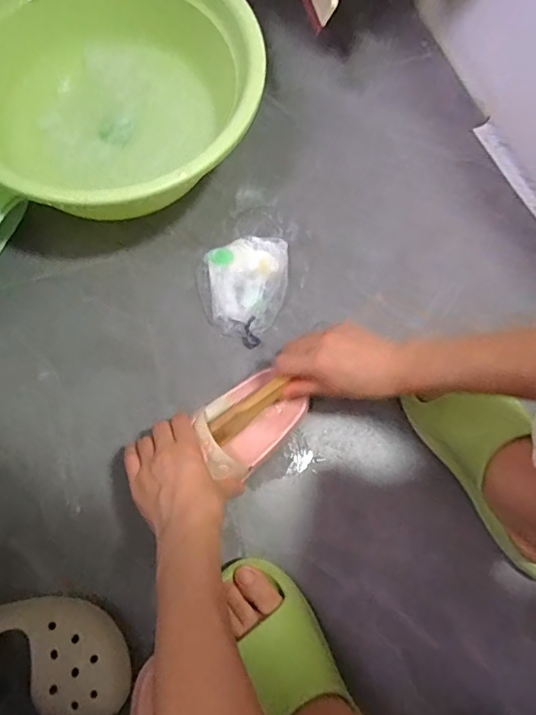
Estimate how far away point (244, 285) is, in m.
0.606
